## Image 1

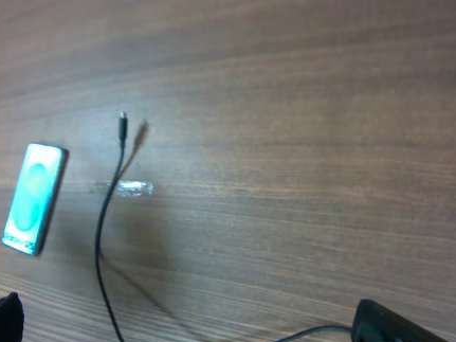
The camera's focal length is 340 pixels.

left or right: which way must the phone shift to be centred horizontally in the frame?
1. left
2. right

2

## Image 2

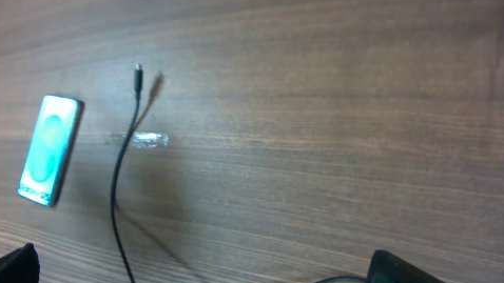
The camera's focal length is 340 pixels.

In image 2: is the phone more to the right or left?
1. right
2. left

2

